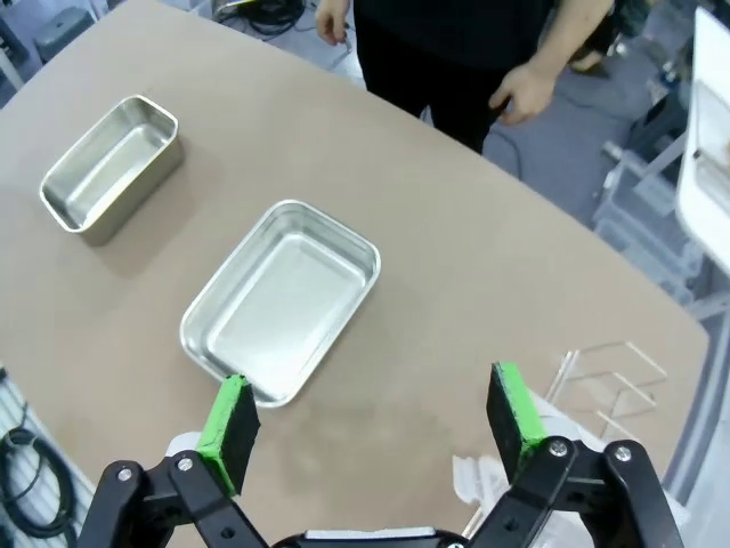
What depth does the camera see point (169, 385) at? Roughly 39.2 centimetres from the viewpoint.
Does point (513, 156) fall at a range of less than 270 centimetres from the camera? Return a boolean. true
Depth estimate for point (595, 202), please. Estimated at 156.8 centimetres.
